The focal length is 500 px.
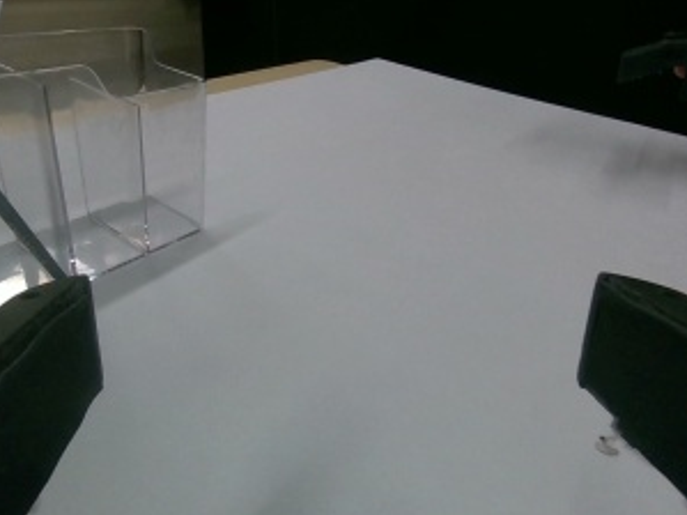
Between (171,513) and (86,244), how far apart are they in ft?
0.426

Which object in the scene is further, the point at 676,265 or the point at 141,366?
the point at 676,265

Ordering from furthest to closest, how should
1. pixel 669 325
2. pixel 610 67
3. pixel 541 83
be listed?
1. pixel 541 83
2. pixel 610 67
3. pixel 669 325

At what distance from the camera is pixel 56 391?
69 millimetres

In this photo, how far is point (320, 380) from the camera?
8.09 inches

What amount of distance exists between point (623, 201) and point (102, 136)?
15.06 inches

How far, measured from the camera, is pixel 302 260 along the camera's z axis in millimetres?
277

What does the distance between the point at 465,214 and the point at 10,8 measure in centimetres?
150.6

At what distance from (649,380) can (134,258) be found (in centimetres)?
23.1

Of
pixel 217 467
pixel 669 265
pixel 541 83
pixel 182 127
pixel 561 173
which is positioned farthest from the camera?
pixel 541 83

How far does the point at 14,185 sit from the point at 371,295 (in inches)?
6.66

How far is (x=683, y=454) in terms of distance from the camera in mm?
75

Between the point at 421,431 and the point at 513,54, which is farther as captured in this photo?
the point at 513,54

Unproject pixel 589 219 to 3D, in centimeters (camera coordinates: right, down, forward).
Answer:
(17.5, -2.7, 37.8)

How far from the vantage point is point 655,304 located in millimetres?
82

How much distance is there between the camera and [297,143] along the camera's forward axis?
42.3cm

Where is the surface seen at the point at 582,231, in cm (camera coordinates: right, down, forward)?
(16.2, -1.8, 36.0)

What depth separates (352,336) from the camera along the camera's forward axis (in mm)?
231

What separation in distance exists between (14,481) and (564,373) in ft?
0.744

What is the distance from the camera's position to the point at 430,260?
298mm

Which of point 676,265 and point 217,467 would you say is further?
point 676,265

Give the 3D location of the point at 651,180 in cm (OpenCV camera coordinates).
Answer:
(26.2, -6.6, 45.6)

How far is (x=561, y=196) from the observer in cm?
40.5
